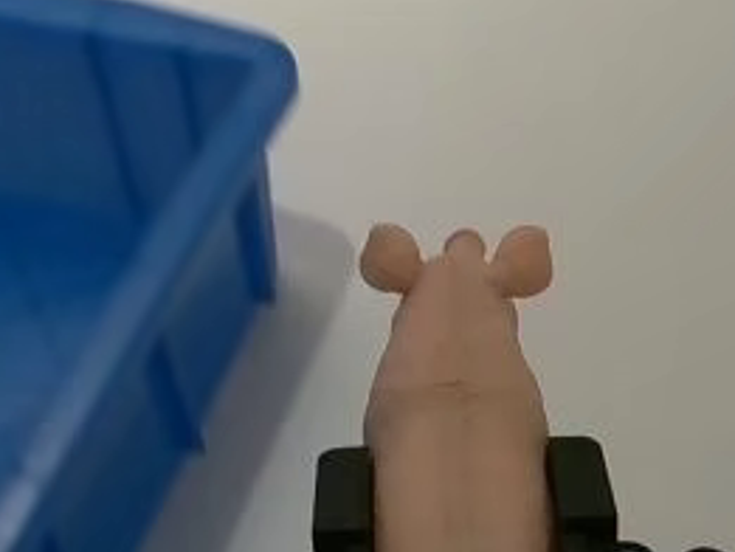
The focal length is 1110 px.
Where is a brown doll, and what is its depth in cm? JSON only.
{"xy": [454, 421], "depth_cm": 16.1}
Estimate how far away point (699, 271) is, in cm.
31.4
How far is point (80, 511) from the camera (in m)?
0.21
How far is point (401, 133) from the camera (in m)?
0.35
